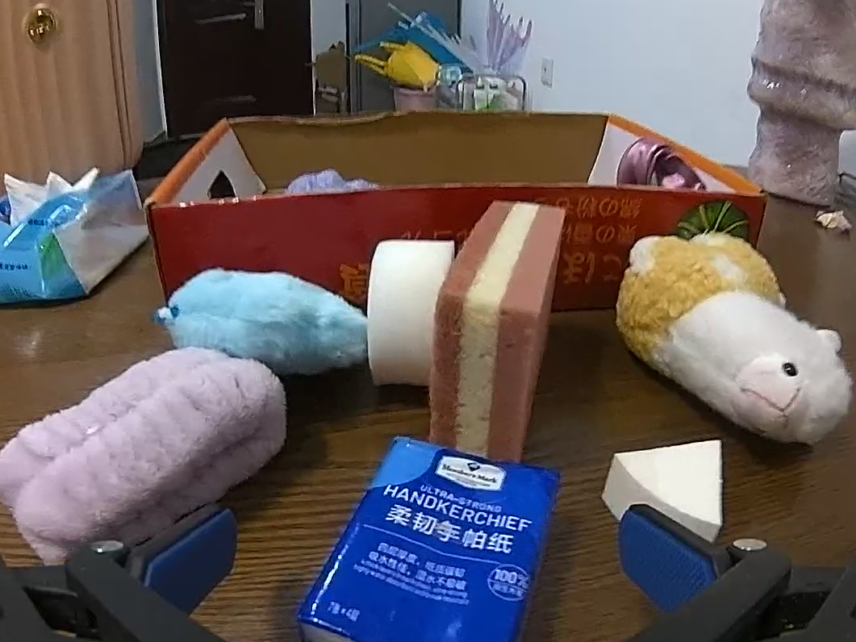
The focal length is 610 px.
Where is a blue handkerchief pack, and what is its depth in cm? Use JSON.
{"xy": [441, 555], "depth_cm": 15.4}
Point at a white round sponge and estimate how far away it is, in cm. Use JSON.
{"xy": [403, 308], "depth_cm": 22.5}
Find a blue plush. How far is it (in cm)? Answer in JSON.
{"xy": [263, 320], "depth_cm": 20.5}
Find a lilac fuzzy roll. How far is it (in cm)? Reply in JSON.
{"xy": [142, 441], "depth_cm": 16.9}
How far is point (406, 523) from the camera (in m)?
0.161
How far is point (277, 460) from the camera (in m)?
0.220
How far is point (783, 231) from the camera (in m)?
0.465
